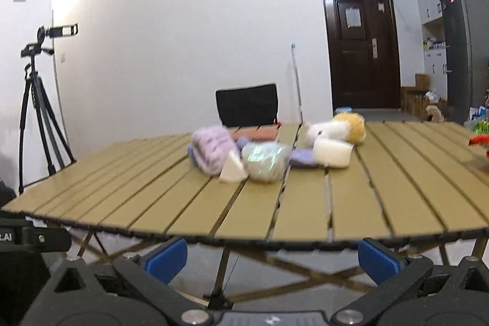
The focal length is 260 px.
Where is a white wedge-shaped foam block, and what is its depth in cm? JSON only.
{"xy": [232, 171], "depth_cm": 38.0}
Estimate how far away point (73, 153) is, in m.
2.44
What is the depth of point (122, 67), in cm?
195.6
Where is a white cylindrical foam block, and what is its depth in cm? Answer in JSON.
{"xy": [331, 152], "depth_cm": 38.2}
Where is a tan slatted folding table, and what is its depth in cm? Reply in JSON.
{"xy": [308, 205], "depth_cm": 29.9}
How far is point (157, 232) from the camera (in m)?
0.27
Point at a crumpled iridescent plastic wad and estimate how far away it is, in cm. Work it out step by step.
Position in the image: (266, 161)
Edge pixels: (242, 162), (289, 162)
Size in pixels = 289 - 242 = 47 px
Actual size ≈ 6.5 cm
Distance from the camera = focal length × actual size / size in pixels = 260 × 6.5 / 47 = 36.0 cm
